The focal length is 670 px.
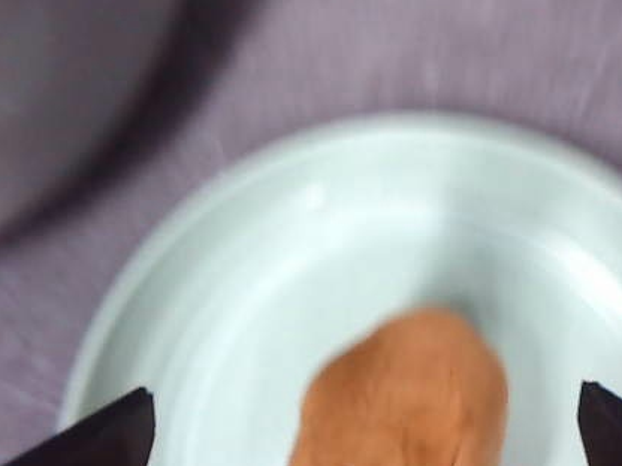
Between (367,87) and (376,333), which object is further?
(367,87)

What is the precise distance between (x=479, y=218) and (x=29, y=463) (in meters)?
0.14

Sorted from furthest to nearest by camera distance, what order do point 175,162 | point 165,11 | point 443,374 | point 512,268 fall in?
point 175,162, point 165,11, point 512,268, point 443,374

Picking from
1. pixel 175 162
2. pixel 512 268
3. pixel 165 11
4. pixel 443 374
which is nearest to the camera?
pixel 443 374

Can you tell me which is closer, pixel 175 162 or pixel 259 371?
pixel 259 371

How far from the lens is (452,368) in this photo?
154 mm

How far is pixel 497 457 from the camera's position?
164 millimetres

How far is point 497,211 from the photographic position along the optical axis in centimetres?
20.2

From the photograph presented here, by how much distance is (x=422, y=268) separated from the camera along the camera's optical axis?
0.690ft

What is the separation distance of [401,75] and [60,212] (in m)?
0.13

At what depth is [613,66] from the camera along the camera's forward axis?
213 mm

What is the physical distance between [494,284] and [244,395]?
0.284 ft

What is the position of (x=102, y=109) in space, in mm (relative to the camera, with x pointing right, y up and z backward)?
(-65, 38, -219)

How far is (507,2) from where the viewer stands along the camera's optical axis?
22.8cm

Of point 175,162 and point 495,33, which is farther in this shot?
point 175,162

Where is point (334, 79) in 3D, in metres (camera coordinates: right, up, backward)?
(0.008, 0.054, -0.240)

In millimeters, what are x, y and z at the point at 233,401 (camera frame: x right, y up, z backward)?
(-24, -54, -218)

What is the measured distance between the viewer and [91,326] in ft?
0.80

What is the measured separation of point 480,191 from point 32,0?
13.2 centimetres

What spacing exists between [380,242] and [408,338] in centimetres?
5.9

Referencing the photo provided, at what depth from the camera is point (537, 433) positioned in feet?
0.62

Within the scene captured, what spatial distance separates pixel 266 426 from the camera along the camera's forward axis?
21.4 centimetres

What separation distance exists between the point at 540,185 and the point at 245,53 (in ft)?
0.40
